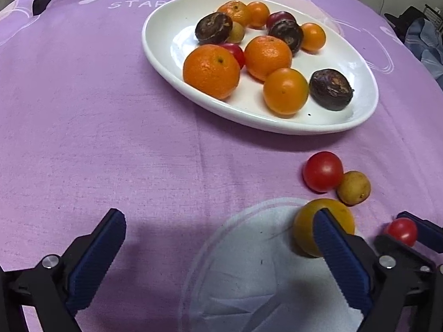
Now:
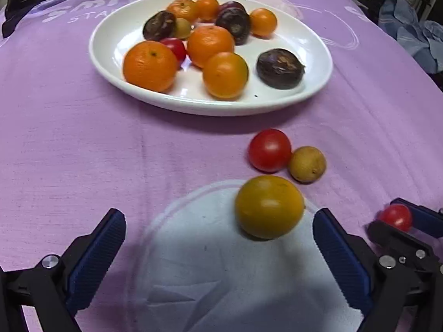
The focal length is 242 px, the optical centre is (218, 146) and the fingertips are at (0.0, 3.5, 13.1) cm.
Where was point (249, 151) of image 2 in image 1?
[305, 171]
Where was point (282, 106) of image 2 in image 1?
[337, 130]
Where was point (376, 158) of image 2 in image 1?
[406, 185]
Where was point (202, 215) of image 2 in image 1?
[259, 231]
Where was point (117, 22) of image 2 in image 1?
[167, 16]
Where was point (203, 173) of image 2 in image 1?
[261, 189]
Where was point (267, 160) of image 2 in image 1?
[322, 181]
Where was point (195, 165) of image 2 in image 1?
[254, 180]
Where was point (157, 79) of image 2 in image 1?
[222, 87]
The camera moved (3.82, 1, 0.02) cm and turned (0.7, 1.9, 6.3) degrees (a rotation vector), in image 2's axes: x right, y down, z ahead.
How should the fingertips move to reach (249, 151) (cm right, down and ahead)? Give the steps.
Same point in image 1: (305, 171)
Lens distortion: too large to triangulate
Depth by eye ~ 16.7 cm
Right of the camera = (x - centre x) * depth / focal length = (249 - 218) * 16.7 / 242 = 2.1 cm
Down from the camera = (y - centre y) * depth / focal length = (151 - 146) * 16.7 / 242 = 0.3 cm
Offset = (right, down, depth) - fingertips = (2.1, 0.3, 16.7) - (0.0, 3.5, 13.1) = (2.1, -3.2, 3.6) cm
Is that point where the fingertips would close? no
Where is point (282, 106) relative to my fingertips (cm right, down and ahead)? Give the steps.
Same point in image 1: (337, 130)
Lens distortion: too large to triangulate
Depth by eye ~ 17.2 cm
Right of the camera ~ 4.7 cm
Down from the camera ~ -2.9 cm
Offset = (right, down, depth) - fingertips = (4.7, -2.9, 17.2) - (0.0, 3.5, 13.1) = (4.7, -6.4, 4.1) cm
Is that point where the fingertips would close? no
